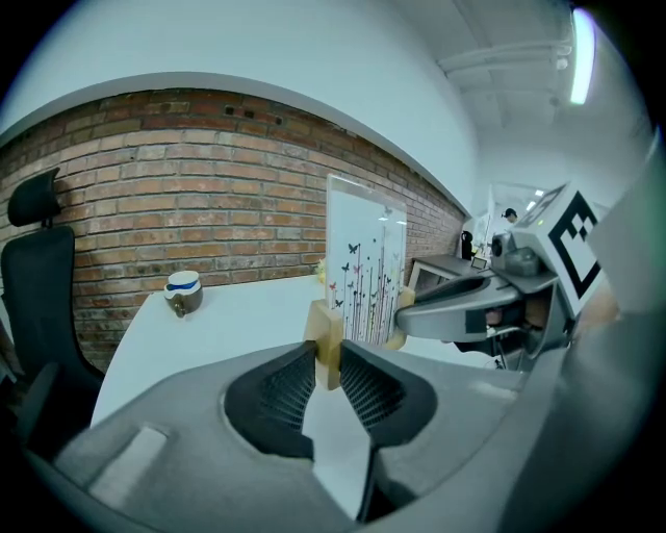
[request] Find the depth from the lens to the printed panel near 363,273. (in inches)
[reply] 4.8 in
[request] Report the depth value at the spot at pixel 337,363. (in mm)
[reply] 104 mm
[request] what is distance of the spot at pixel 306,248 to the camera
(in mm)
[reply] 724 mm
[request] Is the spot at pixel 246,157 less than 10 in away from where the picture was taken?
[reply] no
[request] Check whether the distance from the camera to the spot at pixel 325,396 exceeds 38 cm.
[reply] no
